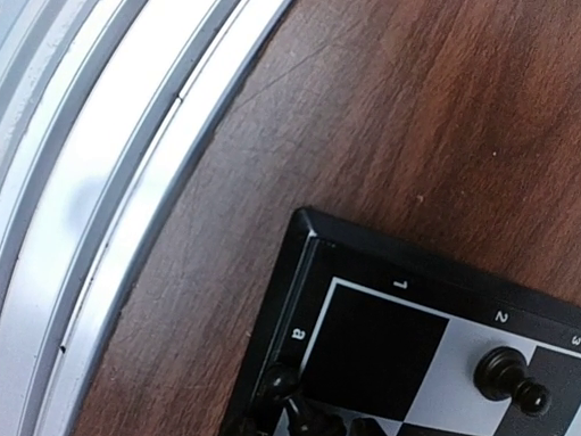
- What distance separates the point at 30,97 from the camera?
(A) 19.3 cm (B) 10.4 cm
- (B)
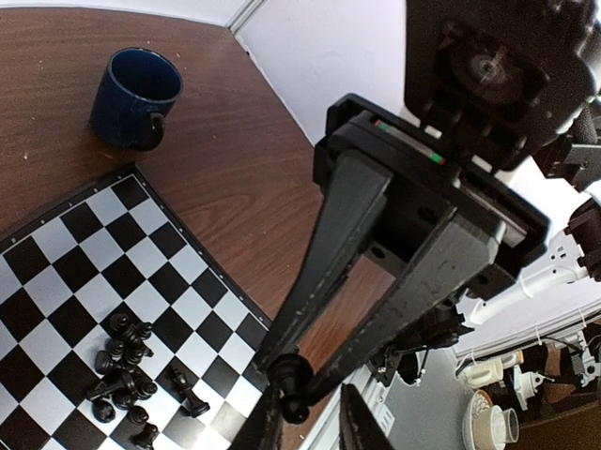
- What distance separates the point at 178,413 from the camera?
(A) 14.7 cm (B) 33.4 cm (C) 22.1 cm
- (C)
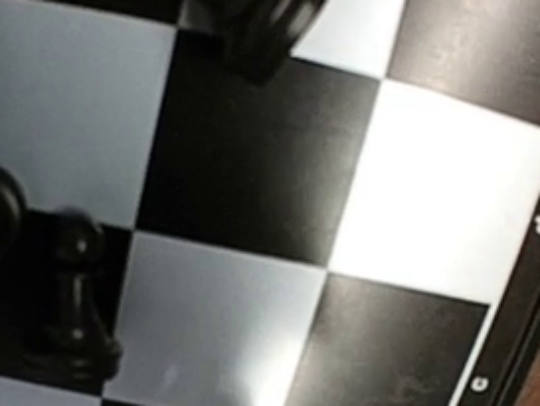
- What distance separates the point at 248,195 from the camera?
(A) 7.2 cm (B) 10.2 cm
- (B)
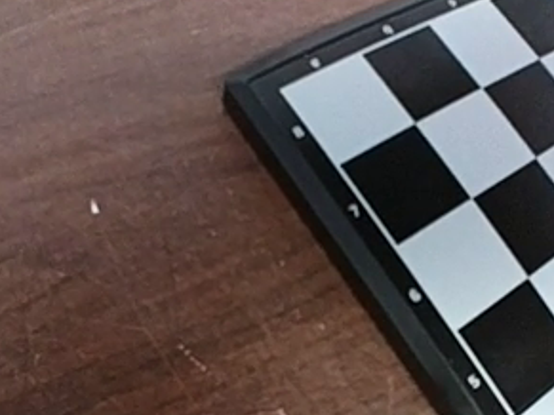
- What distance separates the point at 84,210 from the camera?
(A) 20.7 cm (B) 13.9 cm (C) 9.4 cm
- (A)
